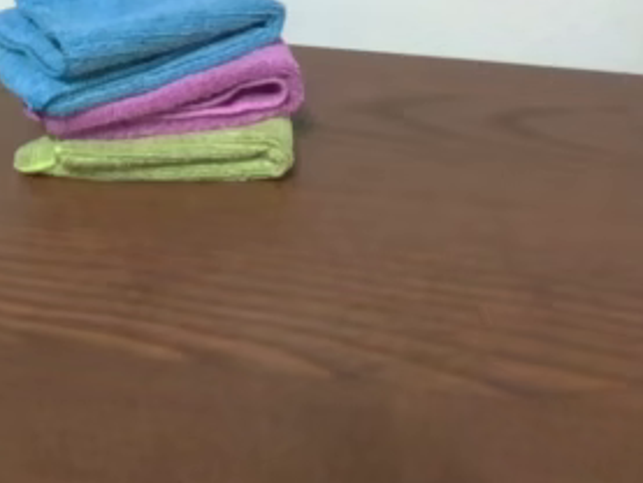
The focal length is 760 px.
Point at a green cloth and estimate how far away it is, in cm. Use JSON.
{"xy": [233, 154], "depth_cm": 43.2}
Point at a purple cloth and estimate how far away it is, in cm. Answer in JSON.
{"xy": [244, 91], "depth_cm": 45.0}
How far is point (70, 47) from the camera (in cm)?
38.5
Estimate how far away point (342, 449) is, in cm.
28.8
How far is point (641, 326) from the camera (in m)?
0.353
